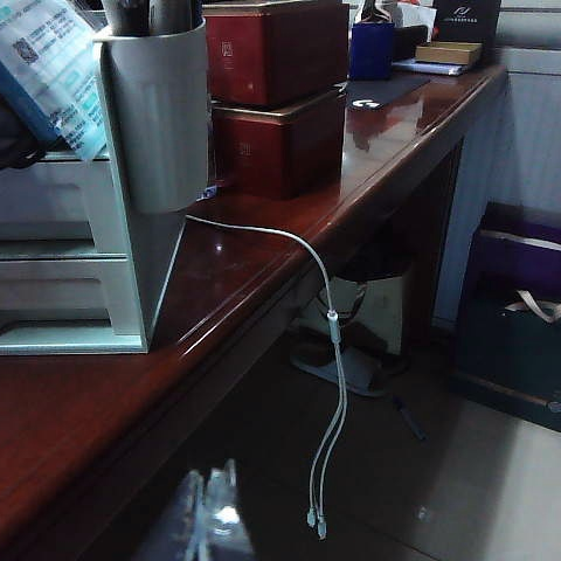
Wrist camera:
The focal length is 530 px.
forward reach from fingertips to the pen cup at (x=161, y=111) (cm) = 20.5
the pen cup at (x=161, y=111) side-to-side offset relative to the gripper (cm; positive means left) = 3.5
